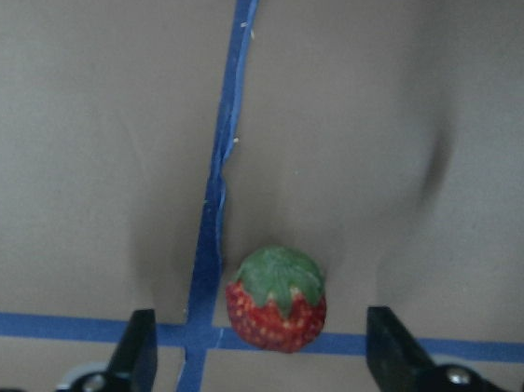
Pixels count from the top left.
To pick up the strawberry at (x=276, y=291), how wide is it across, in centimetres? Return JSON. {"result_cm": 3.2}
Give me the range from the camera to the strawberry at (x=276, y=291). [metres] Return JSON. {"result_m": 0.133}
